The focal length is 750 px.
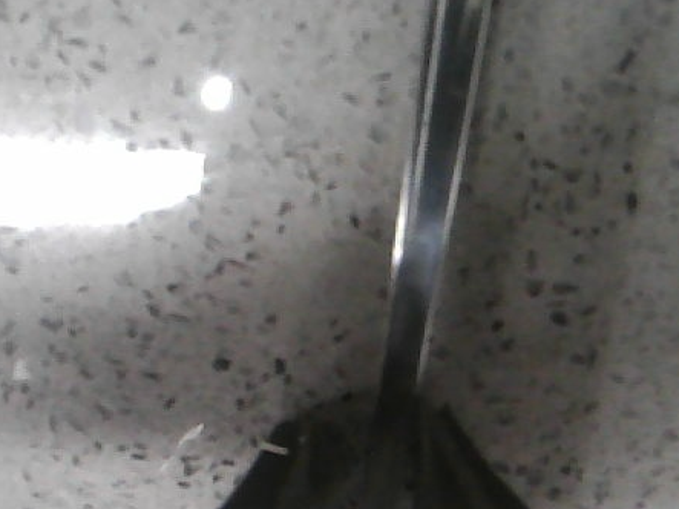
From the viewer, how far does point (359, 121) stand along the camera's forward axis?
0.107 meters

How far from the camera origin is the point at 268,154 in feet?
0.354

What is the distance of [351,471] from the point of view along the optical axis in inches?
5.00

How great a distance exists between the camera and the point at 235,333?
0.383 feet

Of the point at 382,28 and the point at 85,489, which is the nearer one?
the point at 382,28

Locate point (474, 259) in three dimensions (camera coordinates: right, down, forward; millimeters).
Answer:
(21, 1, 115)

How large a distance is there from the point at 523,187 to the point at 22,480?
9.2cm

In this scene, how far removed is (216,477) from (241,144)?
5.6 centimetres

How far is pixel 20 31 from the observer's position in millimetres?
101

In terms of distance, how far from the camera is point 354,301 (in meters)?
0.117

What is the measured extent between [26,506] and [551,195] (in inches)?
3.83

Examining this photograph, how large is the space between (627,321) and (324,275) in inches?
1.94

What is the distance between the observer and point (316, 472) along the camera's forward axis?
0.414 feet

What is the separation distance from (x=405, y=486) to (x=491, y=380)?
2.4 centimetres

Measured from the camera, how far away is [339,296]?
11.6cm

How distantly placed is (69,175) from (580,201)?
7.4cm

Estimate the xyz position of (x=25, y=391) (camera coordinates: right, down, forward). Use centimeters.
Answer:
(-4.8, 2.1, 11.8)

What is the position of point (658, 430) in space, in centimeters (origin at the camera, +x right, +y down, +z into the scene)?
(5.4, 3.0, 12.7)

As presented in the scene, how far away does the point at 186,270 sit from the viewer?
11.3 centimetres
